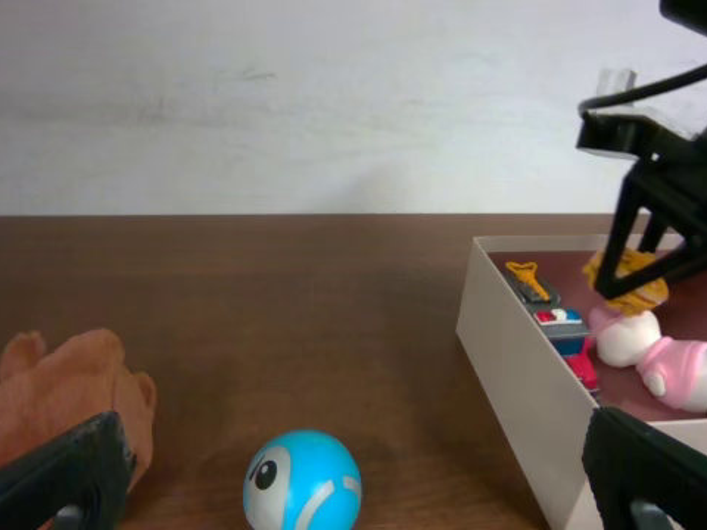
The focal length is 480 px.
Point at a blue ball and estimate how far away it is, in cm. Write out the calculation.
Location: (304, 476)
Edge pixels: (245, 479), (360, 479)
Size in the image = 360 - 245 = 115 px
Physical size: about 5.5 cm
Depth = focal length * physical size / size in the image = 480 * 5.5 / 115 = 23.0 cm
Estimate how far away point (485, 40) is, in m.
0.545
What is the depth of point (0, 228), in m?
0.537
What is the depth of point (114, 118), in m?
0.532
